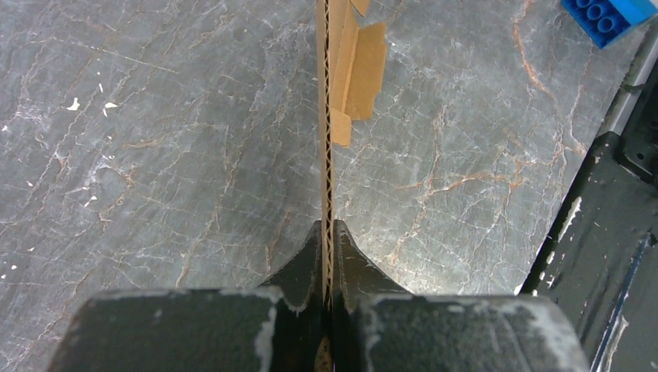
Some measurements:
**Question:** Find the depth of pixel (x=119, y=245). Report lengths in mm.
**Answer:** 224

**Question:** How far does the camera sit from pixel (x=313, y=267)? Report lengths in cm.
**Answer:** 9.2

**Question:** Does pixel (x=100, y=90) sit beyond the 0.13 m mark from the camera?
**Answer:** yes

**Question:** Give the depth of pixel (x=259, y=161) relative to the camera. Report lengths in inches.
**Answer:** 9.9

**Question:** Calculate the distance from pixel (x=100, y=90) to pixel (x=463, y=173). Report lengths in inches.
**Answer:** 11.4

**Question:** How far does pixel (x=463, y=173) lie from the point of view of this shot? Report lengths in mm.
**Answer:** 269

